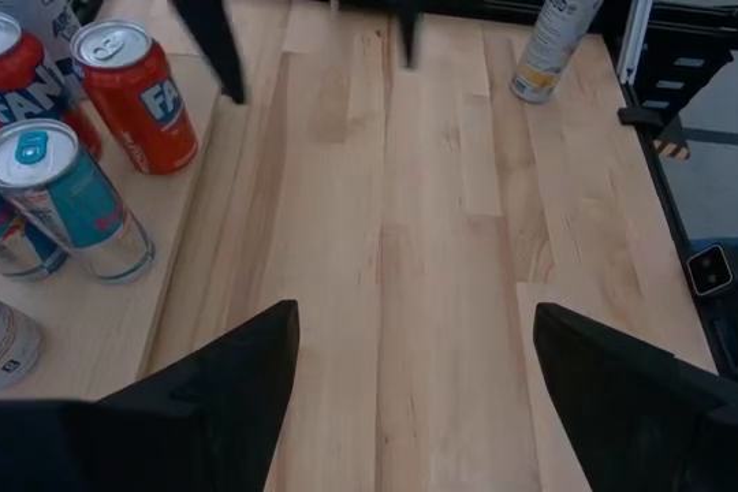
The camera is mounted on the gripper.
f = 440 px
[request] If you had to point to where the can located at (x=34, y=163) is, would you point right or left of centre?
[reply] left
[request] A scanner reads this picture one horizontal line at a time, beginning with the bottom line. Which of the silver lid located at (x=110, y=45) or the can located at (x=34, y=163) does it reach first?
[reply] the can
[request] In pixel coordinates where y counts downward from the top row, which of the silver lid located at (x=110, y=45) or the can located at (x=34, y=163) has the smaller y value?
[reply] the silver lid
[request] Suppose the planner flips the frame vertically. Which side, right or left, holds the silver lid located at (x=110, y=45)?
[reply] left
